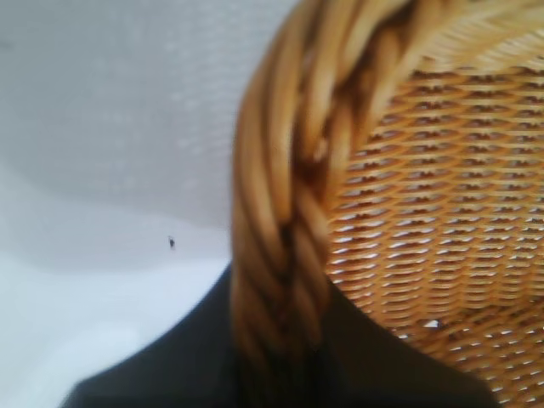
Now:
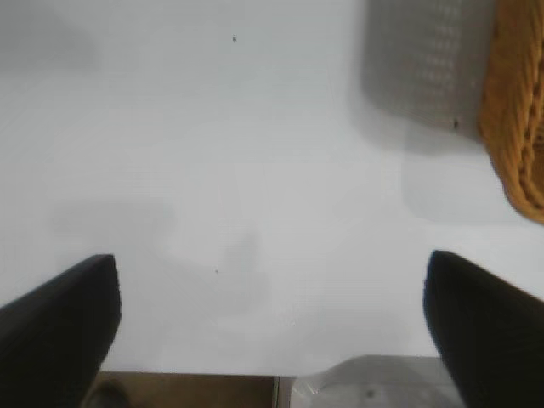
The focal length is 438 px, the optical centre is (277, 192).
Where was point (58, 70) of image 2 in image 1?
out of view
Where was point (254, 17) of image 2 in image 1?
out of view
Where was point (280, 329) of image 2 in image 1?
out of view
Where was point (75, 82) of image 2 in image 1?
out of view
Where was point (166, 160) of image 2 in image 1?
out of view
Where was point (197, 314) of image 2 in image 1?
out of view
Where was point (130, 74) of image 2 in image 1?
out of view
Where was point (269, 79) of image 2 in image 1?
out of view
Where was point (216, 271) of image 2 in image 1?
out of view
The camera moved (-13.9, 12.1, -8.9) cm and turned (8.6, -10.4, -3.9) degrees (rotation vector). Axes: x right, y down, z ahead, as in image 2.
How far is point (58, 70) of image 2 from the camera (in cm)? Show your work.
Match in image 1: out of view, so can't triangulate
Depth ≈ 29.2 cm
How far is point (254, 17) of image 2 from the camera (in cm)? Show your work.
Match in image 1: out of view, so can't triangulate
Depth ≈ 29.2 cm
